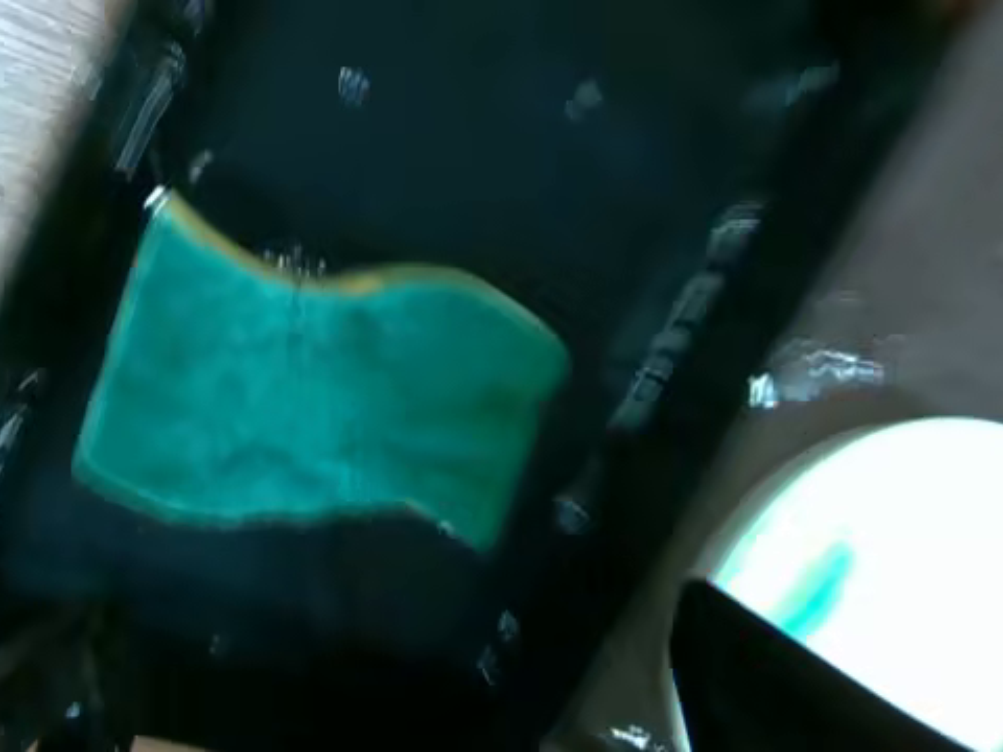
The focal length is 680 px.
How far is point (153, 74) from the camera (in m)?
0.169
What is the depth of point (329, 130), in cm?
18.3
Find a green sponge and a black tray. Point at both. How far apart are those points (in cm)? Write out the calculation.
Green sponge: pixel (310, 400), depth ≈ 16.6 cm
Black tray: pixel (329, 636), depth ≈ 22.3 cm
Difference across the image ≈ 8.0 cm
Depth difference = 22.3 − 16.6 = 5.7 cm
Distance = √(difference across the image² + depth difference²) = √(8.0² + 5.7²) = 9.8 cm
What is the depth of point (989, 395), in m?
0.266
